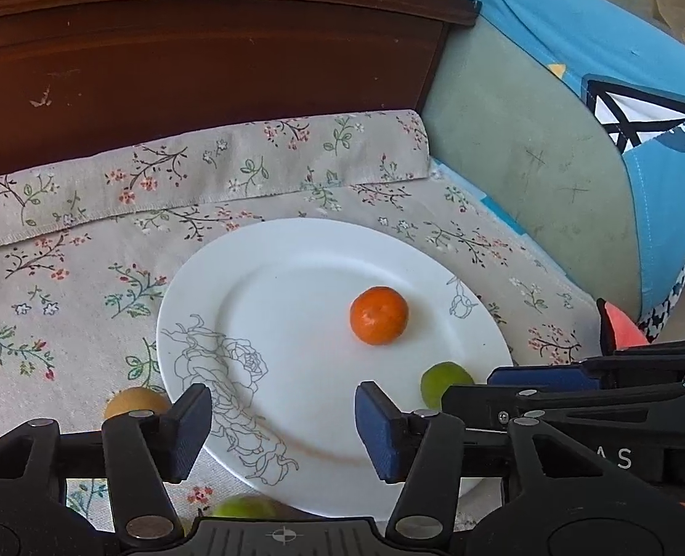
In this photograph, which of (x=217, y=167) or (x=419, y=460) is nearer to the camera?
(x=419, y=460)

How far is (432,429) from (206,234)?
9.40 inches

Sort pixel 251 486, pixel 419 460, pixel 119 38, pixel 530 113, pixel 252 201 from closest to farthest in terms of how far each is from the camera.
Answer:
1. pixel 419 460
2. pixel 251 486
3. pixel 119 38
4. pixel 252 201
5. pixel 530 113

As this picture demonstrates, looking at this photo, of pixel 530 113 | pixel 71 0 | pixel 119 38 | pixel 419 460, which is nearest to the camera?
pixel 419 460

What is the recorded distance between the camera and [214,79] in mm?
314

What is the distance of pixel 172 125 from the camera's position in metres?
0.32

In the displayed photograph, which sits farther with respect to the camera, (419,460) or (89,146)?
(89,146)

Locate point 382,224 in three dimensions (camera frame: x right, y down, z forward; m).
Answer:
(0.032, -0.043, 0.367)

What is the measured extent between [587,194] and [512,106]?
0.374 feet

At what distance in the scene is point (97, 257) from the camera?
26.1 cm

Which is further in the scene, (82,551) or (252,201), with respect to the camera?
(252,201)

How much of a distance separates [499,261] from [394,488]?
9.58 inches

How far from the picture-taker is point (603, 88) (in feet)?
1.07

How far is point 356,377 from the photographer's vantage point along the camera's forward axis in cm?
24.4

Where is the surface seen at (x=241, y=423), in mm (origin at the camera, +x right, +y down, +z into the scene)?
(-45, 66, 197)

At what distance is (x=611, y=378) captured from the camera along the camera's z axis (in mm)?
176

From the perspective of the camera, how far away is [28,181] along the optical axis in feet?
0.81

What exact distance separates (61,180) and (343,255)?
0.650 feet

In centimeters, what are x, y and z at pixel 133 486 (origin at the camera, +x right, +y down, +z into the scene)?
(-3.6, 3.7, 6.9)

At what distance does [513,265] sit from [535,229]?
6.9cm

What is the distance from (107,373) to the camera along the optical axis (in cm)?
20.7

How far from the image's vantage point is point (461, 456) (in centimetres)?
8.4

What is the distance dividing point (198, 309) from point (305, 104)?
22.8 cm
